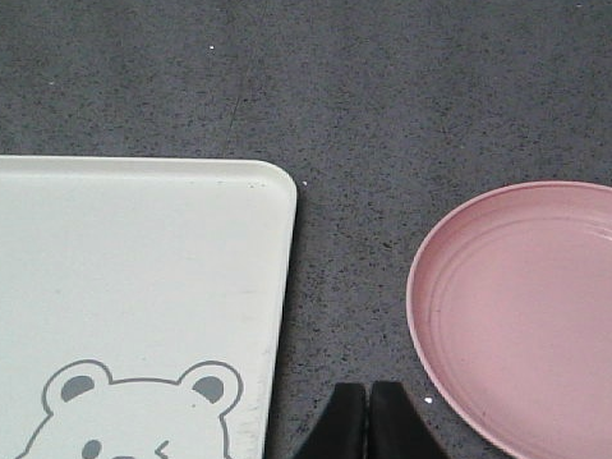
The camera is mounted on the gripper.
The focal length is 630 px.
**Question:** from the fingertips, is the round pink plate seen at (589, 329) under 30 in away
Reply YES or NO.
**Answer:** YES.

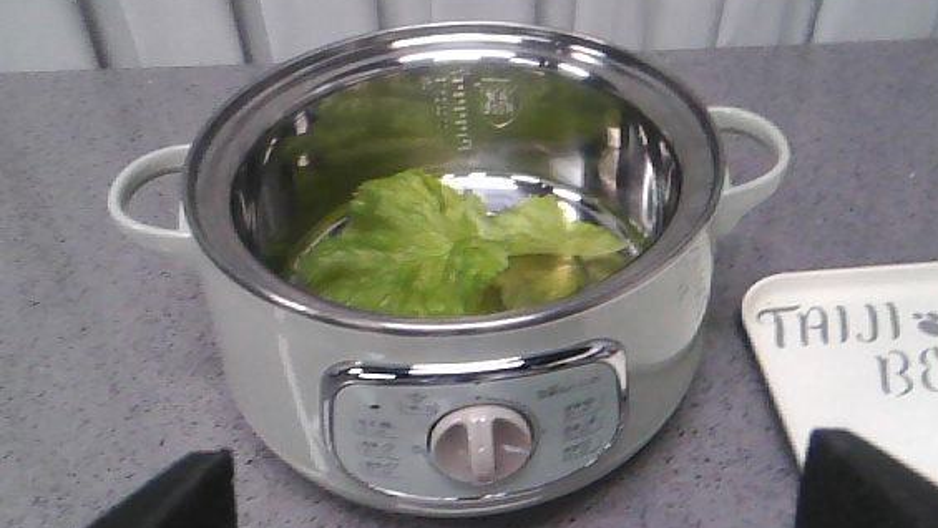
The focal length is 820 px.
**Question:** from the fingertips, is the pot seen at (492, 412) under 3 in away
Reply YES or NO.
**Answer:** NO.

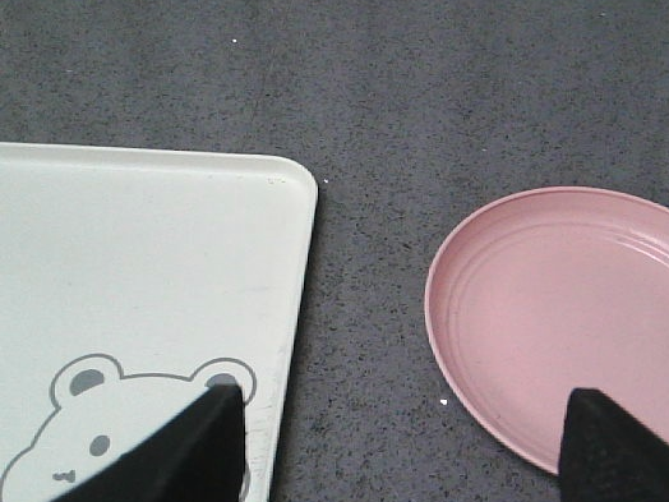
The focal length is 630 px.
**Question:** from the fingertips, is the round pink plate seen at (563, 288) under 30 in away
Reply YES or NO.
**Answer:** YES.

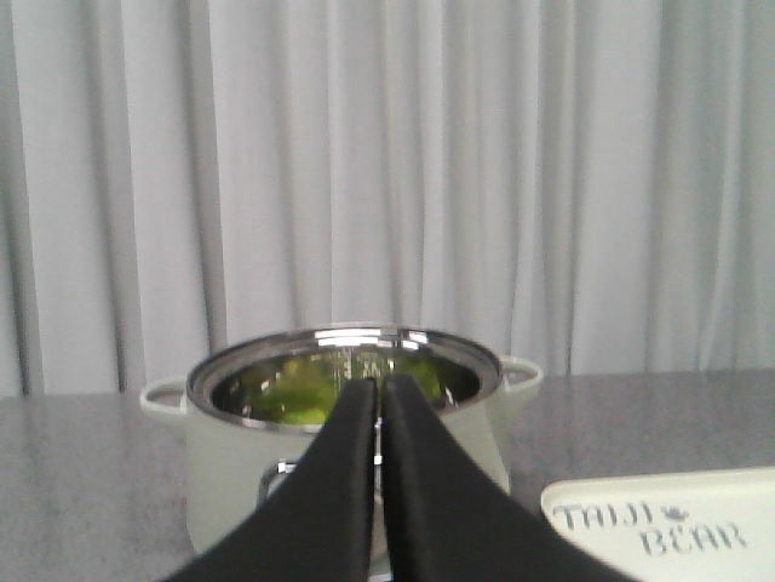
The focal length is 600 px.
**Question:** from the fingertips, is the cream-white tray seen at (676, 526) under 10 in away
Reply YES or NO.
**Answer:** NO.

